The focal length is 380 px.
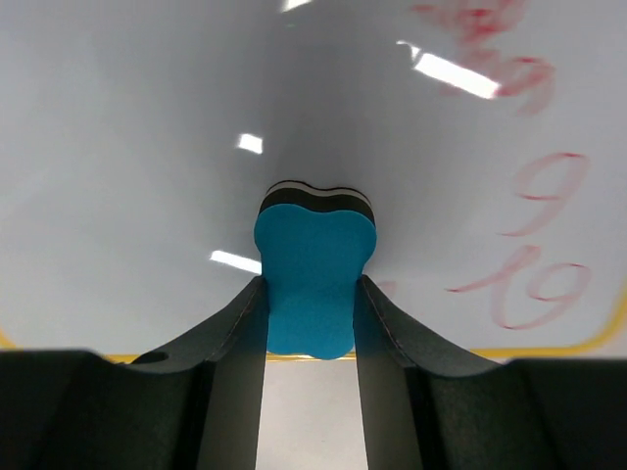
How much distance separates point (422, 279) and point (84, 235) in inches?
5.66

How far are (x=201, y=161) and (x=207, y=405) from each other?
0.321 feet

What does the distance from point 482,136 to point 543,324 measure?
0.099 meters

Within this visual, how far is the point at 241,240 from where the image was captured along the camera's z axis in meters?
0.156

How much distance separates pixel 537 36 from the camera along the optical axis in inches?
4.34

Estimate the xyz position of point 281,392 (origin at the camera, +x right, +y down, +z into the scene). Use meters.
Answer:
(-0.018, 0.085, 0.213)

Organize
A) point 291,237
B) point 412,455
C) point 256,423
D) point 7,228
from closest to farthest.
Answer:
point 412,455
point 256,423
point 291,237
point 7,228

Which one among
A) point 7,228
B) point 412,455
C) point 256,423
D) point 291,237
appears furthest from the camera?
point 7,228

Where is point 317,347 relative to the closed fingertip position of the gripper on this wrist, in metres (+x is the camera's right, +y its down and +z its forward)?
(0.003, 0.027, 0.009)

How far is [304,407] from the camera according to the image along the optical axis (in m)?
0.220

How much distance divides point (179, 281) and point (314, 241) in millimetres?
71

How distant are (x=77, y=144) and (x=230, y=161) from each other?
0.056 m

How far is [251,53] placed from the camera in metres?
0.117

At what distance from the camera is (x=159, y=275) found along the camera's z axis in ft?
0.557

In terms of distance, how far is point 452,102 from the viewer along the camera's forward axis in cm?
12.2

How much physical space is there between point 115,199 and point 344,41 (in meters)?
0.103

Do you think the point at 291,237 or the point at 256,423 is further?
the point at 291,237

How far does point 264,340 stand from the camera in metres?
0.127

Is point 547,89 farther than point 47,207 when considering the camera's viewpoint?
No

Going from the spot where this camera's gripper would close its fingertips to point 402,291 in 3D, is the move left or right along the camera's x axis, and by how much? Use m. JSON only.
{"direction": "right", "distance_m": 0.040}

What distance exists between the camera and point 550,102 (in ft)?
0.394

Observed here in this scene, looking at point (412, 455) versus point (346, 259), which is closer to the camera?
point (412, 455)

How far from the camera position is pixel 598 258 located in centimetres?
15.1

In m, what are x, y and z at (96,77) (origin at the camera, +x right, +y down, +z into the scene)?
(-0.071, -0.053, 0.123)

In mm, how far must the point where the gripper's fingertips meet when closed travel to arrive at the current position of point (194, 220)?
53

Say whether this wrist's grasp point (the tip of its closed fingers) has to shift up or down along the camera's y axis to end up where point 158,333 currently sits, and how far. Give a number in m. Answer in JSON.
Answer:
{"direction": "down", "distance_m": 0.029}

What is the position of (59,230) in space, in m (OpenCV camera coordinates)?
(-0.107, -0.004, 0.159)
